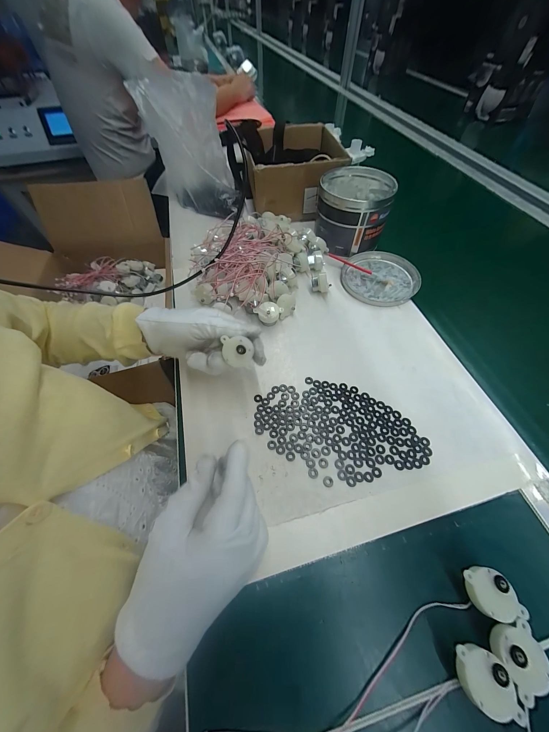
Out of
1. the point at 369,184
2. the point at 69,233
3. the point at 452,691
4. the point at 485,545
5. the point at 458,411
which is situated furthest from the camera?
the point at 69,233

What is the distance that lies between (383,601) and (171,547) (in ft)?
0.62

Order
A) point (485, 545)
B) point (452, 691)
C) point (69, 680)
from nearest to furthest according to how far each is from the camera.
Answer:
point (69, 680), point (452, 691), point (485, 545)

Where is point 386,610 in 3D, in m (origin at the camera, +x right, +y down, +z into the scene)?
(0.097, 0.210, 0.208)

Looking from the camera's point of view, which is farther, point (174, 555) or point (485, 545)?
point (485, 545)

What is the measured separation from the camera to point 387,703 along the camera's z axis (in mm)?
180

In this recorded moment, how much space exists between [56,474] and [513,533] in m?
0.41

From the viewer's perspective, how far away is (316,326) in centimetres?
37.5

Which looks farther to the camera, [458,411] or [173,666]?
[458,411]

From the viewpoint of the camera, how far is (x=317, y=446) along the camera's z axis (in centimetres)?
27.8

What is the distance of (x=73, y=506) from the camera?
0.18 meters

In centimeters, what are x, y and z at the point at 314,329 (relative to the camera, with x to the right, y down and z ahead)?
(6.4, -5.8, 37.2)

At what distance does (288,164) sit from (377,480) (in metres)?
0.53

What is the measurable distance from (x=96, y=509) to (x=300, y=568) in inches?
7.24

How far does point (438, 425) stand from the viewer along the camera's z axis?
0.937 feet

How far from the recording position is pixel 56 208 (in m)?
0.56

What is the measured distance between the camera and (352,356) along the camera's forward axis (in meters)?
0.34

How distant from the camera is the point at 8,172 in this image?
1.07 metres

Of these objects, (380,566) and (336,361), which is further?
(336,361)

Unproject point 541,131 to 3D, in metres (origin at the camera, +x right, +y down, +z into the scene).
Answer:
(0.923, -0.809, 0.809)

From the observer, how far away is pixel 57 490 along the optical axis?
172 mm

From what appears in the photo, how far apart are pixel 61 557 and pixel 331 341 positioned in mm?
343

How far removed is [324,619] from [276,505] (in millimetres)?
92
